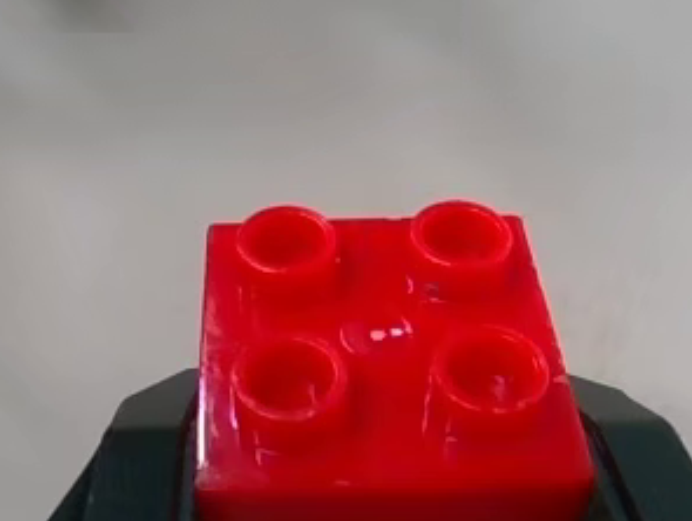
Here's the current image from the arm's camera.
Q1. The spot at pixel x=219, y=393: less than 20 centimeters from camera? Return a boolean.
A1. True

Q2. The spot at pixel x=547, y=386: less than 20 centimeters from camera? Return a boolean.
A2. True

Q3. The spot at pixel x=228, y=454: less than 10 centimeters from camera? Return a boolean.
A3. True

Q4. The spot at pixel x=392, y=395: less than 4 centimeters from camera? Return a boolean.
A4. False

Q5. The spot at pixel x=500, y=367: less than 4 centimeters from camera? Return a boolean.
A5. False

